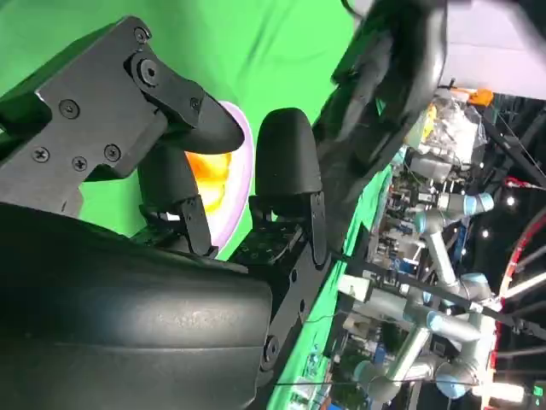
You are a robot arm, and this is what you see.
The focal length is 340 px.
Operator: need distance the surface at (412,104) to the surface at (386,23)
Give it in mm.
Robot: 55 mm.
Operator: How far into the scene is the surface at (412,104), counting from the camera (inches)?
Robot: 8.9 in.
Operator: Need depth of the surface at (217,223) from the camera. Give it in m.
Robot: 0.398 m.
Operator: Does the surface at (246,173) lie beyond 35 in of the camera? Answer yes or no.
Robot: No.
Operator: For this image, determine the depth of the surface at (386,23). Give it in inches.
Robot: 8.5 in.
